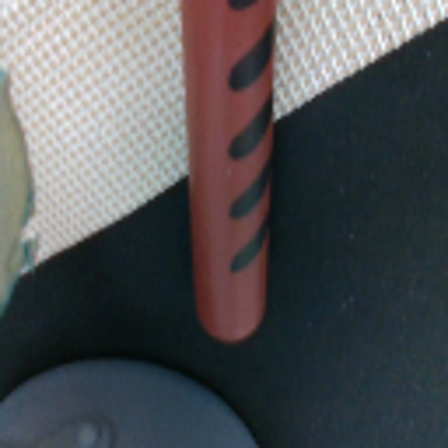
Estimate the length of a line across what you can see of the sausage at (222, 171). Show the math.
Physical span ≈ 1.7 cm
Opposite edges: (190, 171), (271, 171)
Span in the image = 271 - 190 = 81 px
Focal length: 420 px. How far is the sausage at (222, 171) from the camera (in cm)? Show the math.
Depth = focal length × physical span / span in the image = 420 × 1.7 / 81 = 8.8 cm
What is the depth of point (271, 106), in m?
0.089
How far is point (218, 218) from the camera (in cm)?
9.3
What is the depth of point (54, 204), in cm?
11.1
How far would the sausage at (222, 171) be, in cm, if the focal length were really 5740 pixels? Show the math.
Depth = focal length × physical span / span in the image = 5740 × 1.7 / 81 = 120.5 cm
